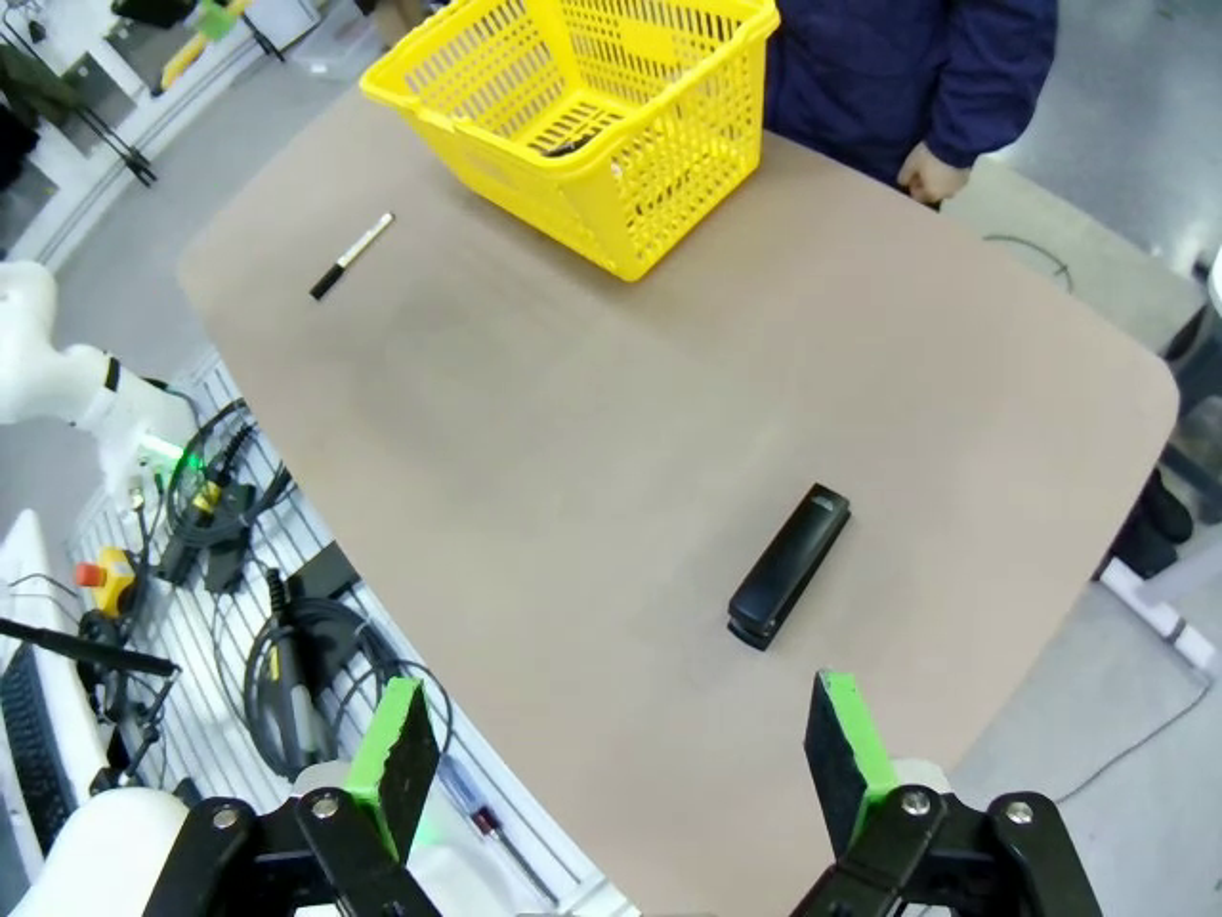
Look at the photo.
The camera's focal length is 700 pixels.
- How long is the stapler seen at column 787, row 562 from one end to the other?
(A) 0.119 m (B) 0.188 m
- A
